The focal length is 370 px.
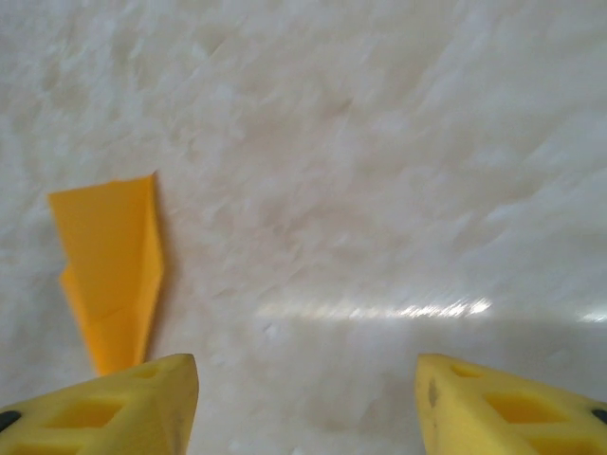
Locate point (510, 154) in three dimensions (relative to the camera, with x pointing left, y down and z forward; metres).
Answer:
(-0.106, -0.039, 0.190)

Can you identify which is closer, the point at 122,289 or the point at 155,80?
the point at 122,289

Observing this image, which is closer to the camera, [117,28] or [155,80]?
[155,80]

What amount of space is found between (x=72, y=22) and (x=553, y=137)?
0.511 metres

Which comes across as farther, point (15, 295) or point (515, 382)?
point (15, 295)

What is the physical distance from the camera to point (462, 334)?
0.188 metres

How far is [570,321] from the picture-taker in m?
0.167

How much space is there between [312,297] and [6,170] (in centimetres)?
45.4

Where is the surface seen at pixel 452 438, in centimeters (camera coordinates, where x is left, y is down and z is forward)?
(-2.9, 4.0, 7.2)

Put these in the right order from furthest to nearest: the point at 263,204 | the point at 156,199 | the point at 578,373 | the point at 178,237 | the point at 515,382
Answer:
the point at 156,199 > the point at 178,237 > the point at 263,204 > the point at 578,373 > the point at 515,382

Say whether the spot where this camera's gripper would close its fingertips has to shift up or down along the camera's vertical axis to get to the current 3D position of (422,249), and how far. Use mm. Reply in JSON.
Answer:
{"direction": "up", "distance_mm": 25}

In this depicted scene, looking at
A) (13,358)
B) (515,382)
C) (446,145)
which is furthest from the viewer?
(13,358)

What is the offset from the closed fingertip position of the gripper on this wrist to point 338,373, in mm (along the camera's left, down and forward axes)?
(-19, 47, 123)

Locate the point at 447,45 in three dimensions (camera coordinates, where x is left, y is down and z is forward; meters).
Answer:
(-0.083, -0.108, 0.215)

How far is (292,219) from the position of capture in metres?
0.247

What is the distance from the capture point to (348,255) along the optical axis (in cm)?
22.4

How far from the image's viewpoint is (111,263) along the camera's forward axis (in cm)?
29.6

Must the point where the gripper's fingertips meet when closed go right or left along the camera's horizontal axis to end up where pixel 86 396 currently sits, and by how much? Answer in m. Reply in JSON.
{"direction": "left", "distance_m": 0.042}

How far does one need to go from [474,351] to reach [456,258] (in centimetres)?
4.7

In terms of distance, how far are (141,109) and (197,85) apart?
70 mm

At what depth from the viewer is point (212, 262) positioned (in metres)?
0.274

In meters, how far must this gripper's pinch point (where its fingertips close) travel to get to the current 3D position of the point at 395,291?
0.125

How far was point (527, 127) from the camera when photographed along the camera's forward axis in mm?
188

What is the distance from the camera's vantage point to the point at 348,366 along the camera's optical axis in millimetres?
214

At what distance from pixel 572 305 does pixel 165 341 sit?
10.29 inches

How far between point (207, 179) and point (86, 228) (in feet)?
0.331

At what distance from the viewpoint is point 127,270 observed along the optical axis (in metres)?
0.302
